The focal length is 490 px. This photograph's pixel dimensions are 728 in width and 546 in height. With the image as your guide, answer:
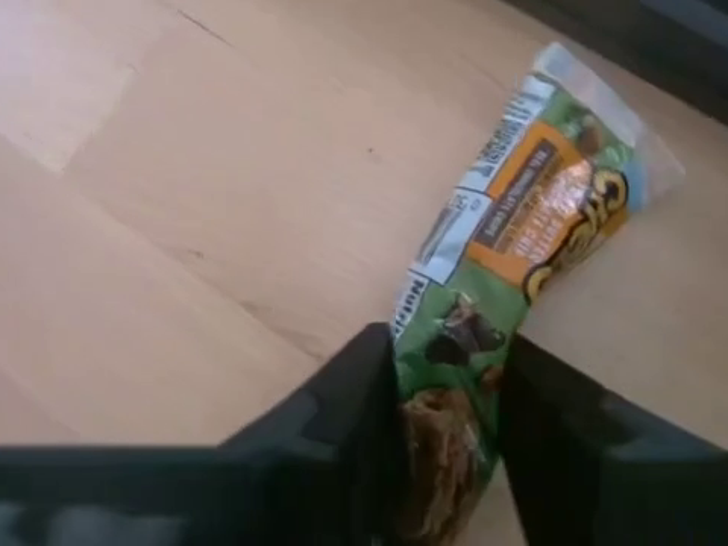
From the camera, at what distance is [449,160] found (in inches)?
4.64

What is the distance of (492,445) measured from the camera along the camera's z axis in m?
0.092

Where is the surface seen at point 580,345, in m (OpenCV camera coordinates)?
(0.049, 0.016, 0.108)

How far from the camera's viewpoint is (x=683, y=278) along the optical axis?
107 mm

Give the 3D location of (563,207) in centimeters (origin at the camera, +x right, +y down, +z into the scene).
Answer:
(3.8, -1.3, 9.1)

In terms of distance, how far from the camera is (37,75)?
0.134 metres

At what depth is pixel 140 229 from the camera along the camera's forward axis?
12.5 centimetres

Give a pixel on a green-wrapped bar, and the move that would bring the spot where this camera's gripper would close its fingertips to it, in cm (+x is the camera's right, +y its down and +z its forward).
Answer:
(525,228), offset (1.3, -2.6, -1.8)

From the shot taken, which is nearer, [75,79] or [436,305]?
[436,305]

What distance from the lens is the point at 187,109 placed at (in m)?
0.128

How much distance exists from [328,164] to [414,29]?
0.042 m

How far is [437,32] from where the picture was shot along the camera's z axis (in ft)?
0.402

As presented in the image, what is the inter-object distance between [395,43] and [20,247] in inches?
4.27

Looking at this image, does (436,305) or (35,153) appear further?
(35,153)

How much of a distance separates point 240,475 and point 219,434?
88 millimetres

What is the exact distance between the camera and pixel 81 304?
0.124 meters
